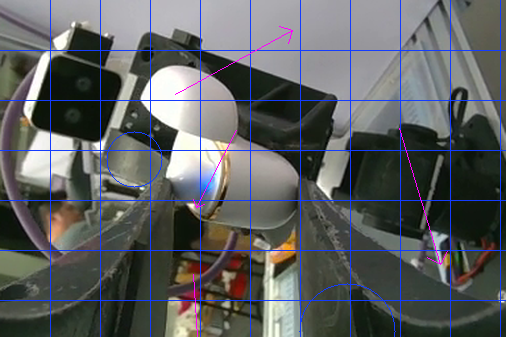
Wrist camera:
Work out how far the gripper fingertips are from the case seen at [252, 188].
The gap is 7 millimeters.
